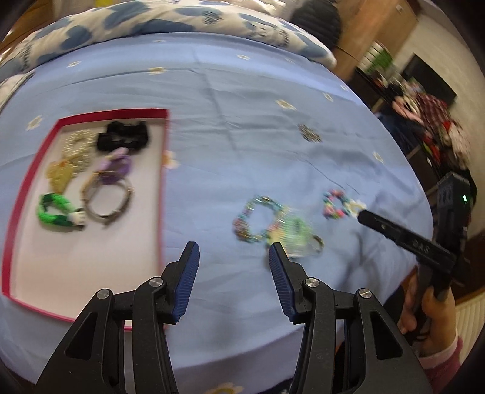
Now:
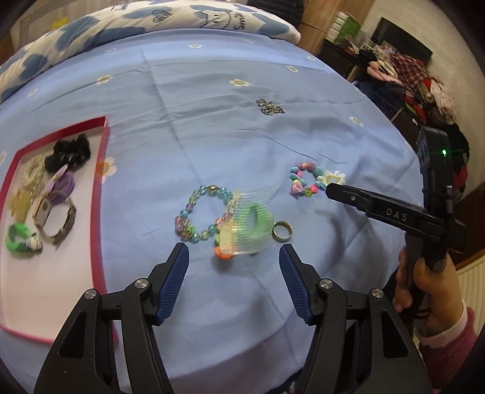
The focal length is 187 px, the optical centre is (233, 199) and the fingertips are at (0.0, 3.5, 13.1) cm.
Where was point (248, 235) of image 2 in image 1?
[292, 243]
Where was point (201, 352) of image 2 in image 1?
[244, 337]
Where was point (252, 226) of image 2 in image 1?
[296, 236]
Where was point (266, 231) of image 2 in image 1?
[306, 242]
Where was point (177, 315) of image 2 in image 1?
[228, 303]
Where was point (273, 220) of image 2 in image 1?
[310, 234]
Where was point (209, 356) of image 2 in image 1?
[250, 340]
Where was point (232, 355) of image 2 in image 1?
[267, 342]
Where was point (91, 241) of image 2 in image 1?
[153, 227]
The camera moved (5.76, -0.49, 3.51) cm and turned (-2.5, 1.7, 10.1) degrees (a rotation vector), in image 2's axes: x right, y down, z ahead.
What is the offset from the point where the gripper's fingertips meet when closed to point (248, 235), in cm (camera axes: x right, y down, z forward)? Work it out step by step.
Same point in image 1: (292, 243)
Lens distortion: too large to triangulate
Depth ~ 18.1 cm
Right of the camera = (x - centre x) * depth / focal length = (248 - 233) * 18.1 / 187 = 1.5 cm
Down from the camera = (y - centre y) * depth / focal length = (235 - 199) * 18.1 / 187 = 3.5 cm
Offset = (right, down, depth) - fingertips = (1.5, 3.5, 18.1) - (0.0, 3.5, 13.1) = (1.5, 0.0, 5.0) cm
Between the fingers? no
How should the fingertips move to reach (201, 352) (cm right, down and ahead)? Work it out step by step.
Same point in image 1: (244, 337)
Lens distortion: too large to triangulate
Depth ~ 11.7 cm
Right of the camera ~ -2.7 cm
Down from the camera ~ 13.0 cm
Offset = (right, down, depth) - fingertips = (-2.7, 13.0, 11.7) - (0.0, 3.5, 13.1) = (-2.7, 9.5, -1.4) cm
Between the fingers? no
